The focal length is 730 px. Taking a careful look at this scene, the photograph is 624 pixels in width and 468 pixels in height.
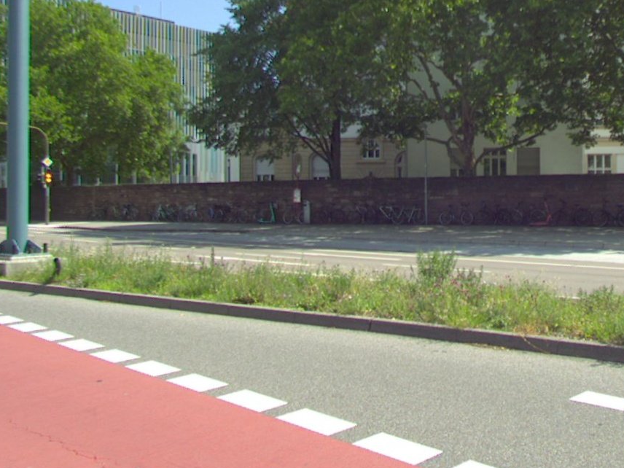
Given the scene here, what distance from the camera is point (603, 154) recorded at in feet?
181

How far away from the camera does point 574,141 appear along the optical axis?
1442 inches

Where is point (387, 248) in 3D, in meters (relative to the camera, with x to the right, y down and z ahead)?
(2.57, 0.49, 24.41)

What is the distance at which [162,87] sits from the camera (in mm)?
55302

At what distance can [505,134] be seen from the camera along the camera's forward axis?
36.7 meters

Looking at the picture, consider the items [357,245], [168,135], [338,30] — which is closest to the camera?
[357,245]

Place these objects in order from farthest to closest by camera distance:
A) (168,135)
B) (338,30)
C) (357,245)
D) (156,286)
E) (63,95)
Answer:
(168,135) > (63,95) > (338,30) > (357,245) > (156,286)

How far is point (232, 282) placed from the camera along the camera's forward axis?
9.92 meters

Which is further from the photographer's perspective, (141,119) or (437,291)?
(141,119)

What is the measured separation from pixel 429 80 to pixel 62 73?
97.9 ft

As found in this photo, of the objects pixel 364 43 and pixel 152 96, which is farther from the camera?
pixel 152 96

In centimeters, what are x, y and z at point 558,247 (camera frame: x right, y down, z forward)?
(757, 43, 2155)

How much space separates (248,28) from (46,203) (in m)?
25.0

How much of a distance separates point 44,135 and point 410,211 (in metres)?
26.4

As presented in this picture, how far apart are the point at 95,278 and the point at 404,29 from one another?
17.1 metres

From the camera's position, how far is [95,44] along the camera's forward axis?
50.2 meters

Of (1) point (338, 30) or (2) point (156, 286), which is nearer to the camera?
(2) point (156, 286)

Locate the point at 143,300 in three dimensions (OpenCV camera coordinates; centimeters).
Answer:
(-206, 79, 963)

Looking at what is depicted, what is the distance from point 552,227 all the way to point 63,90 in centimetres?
3584

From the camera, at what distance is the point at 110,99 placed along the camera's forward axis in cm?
5111

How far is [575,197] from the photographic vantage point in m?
29.7

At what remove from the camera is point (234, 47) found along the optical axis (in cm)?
3399

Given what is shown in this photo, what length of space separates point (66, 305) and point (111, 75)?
141ft
